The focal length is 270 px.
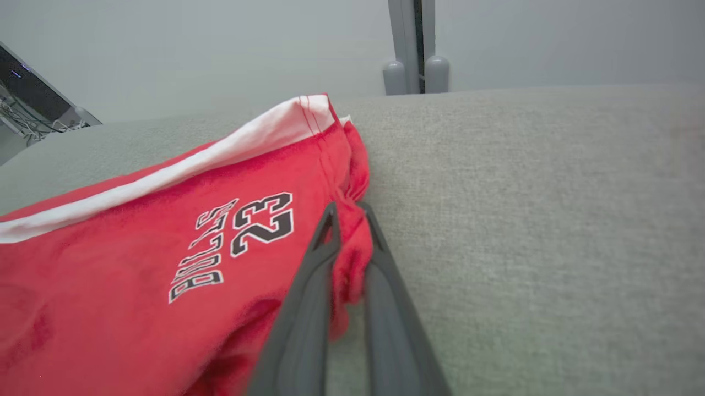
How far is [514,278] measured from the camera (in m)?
0.108

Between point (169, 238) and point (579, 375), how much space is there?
198 mm

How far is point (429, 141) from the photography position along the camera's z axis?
174mm

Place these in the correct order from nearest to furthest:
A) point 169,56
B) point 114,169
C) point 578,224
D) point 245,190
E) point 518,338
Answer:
point 518,338 < point 578,224 < point 245,190 < point 114,169 < point 169,56

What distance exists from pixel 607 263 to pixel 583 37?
0.426 metres

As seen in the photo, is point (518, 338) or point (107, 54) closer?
point (518, 338)

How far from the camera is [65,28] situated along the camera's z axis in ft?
1.881

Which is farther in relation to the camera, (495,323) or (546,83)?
(546,83)

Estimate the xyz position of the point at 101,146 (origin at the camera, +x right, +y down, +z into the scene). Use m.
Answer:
(-0.292, -0.056, 0.306)

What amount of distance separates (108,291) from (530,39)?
0.541 m

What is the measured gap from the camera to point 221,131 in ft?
0.824

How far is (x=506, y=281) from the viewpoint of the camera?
10.8 centimetres

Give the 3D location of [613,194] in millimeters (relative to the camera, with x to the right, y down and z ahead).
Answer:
(121, 0, 121)

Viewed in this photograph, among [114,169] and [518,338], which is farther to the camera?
[114,169]

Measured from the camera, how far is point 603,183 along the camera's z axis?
0.126 meters

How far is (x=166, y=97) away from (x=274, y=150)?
70.7 cm

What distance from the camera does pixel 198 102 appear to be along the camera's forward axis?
67.6 cm

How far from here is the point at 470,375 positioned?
0.092 metres

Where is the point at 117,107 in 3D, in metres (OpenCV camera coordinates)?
(-0.699, -0.260, 0.783)

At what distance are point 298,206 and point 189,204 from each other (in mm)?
85

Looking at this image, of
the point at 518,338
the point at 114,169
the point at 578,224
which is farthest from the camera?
the point at 114,169

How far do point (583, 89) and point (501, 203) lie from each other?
0.127m

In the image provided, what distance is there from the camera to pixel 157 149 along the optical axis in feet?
0.854
